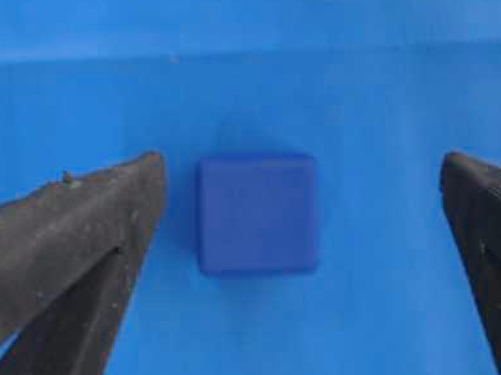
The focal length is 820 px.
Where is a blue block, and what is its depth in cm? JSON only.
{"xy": [258, 213], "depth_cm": 26.9}
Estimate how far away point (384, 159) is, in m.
0.310
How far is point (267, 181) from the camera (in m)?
0.269
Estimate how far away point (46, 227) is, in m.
0.113
